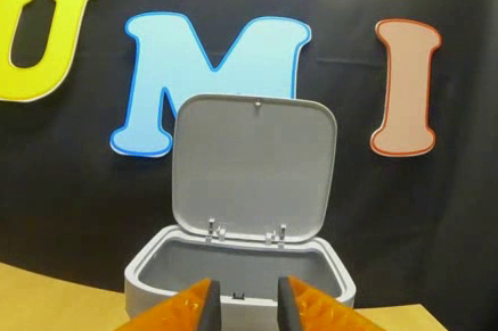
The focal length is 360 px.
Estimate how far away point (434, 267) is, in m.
0.677
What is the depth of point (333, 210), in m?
0.655
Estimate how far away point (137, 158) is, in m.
0.629
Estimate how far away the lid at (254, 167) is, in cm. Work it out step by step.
Actual size: about 19.0 cm
Edge pixels: (172, 161), (331, 174)
Apparent size = sqrt((331 - 172)^2 + (174 - 161)^2) = 160 px
Depth = focal length * actual size / apparent size = 360 * 19.0 / 160 = 42.8 cm
